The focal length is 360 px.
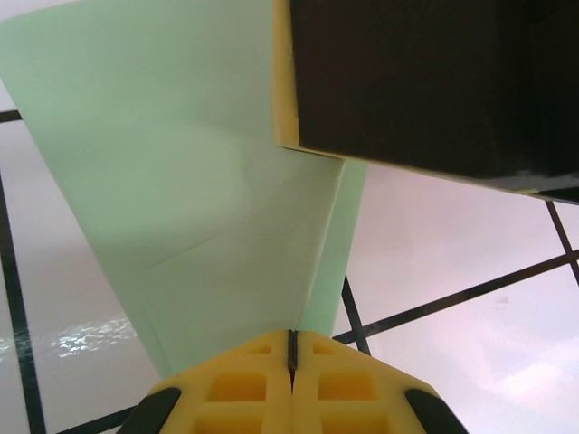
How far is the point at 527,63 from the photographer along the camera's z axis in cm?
4.3

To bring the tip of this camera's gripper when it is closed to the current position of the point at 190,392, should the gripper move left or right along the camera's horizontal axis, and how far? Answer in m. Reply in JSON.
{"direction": "left", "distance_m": 0.019}

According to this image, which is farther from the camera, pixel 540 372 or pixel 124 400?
pixel 540 372

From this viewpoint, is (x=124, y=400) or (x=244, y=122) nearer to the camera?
(x=124, y=400)

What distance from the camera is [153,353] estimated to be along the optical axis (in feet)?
0.361

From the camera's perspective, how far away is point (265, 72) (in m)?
0.136

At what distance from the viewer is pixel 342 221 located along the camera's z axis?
0.132 meters

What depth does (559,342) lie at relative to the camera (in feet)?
0.457

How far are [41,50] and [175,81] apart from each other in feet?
0.147

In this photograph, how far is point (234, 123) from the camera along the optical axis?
130 mm

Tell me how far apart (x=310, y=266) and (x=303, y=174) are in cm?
3.4

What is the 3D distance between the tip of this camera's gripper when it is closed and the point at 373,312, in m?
0.044

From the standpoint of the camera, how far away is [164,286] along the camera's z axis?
4.53 inches

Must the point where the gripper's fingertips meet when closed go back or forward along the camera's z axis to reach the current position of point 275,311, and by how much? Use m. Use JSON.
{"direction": "forward", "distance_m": 0.026}

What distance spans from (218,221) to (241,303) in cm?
2.9

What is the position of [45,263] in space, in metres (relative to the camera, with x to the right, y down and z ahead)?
(-0.074, 0.014, 0.109)

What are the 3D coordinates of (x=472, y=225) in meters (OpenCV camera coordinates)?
(0.074, 0.003, 0.142)

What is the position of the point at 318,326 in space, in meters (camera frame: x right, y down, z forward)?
(0.011, 0.037, 0.123)

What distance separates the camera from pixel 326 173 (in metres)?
0.133

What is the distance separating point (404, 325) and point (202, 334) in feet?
0.232

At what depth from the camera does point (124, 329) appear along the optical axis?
0.110 meters

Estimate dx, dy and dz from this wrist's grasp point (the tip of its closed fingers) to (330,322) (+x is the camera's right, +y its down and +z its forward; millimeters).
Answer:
(13, 1, 29)

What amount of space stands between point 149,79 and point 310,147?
0.300 feet

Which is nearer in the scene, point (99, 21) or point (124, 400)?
point (124, 400)

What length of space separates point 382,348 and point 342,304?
0.069 feet
